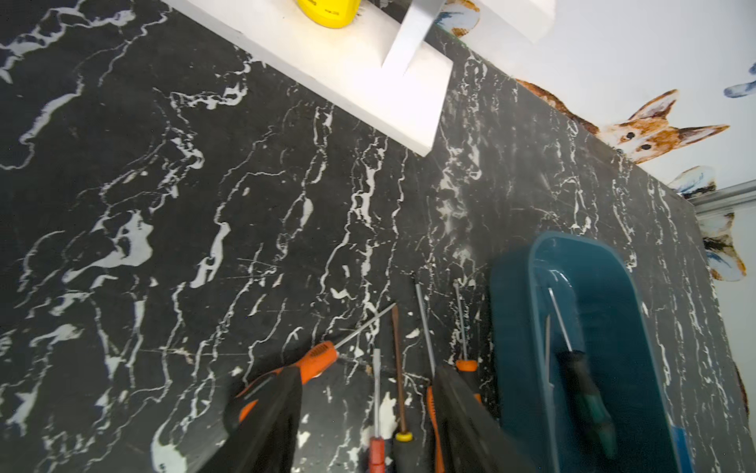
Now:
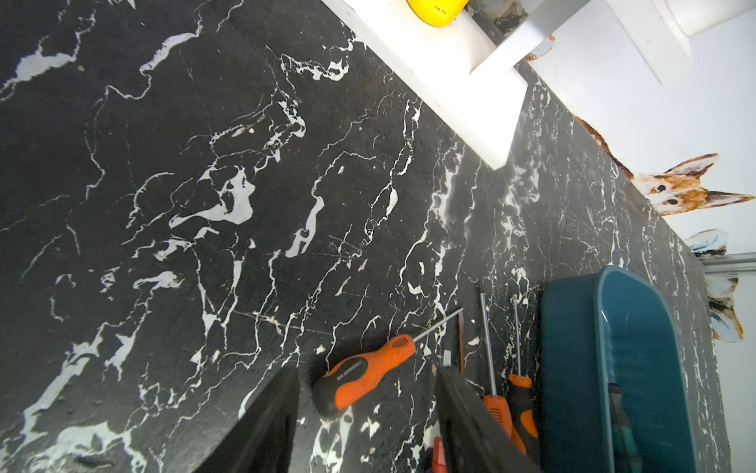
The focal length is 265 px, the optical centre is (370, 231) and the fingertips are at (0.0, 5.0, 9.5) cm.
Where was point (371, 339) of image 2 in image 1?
[292, 351]
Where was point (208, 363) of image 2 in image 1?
[115, 404]
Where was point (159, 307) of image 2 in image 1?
[59, 359]
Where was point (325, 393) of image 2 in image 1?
[231, 415]
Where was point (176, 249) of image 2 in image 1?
[72, 302]
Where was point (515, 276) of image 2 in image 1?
[457, 260]
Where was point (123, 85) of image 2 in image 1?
[4, 158]
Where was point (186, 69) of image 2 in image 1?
[69, 129]
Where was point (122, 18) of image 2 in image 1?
out of view
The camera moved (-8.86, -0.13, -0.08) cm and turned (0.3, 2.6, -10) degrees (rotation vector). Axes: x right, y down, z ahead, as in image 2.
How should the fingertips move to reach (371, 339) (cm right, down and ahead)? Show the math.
In image 1: (292, 351)
Lens distortion: small
Corrected for the turn = (292, 351) rotated by (-0.3, -2.6, 10) degrees = (258, 338)
Parallax in x = 258 - 371 = -113 px
Pixels from centre = 258 - 370 = -112 px
Depth = (focal length × move right - pixels from centre × move ahead) / parallax = (265 × (-8.86) - (-112) × (-0.08)) / (-113) = (-2347.9 - 8.96) / (-113) = -2356.86 / (-113) = 20.9 cm
Right of the camera ≈ 0.1 cm
Down from the camera ≈ 8.0 cm
From the fingertips = (right, down, depth) - fingertips = (0.1, 8.0, 20.9) - (0.0, 5.0, 9.5) = (0.1, 3.0, 11.4) cm
If I closed now, would that point be between the fingertips? no
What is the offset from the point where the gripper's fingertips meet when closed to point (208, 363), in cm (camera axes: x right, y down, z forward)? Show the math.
In image 1: (115, 404)
Lens distortion: small
Corrected for the turn = (115, 404) rotated by (-0.3, -2.6, 10) degrees = (62, 364)
Parallax in x = 62 - 208 = -146 px
Pixels from centre = 62 - 370 = -308 px
Depth = (focal length × move right - pixels from centre × move ahead) / parallax = (265 × (-8.86) - (-308) × (-0.08)) / (-146) = (-2347.9 - 24.64) / (-146) = -2372.54 / (-146) = 16.3 cm
Right of the camera ≈ -10.0 cm
Down from the camera ≈ 7.6 cm
From the fingertips = (right, down, depth) - fingertips = (-10.0, 7.6, 16.3) - (0.0, 5.0, 9.5) = (-10.0, 2.6, 6.8) cm
If I closed now, would that point be between the fingertips? no
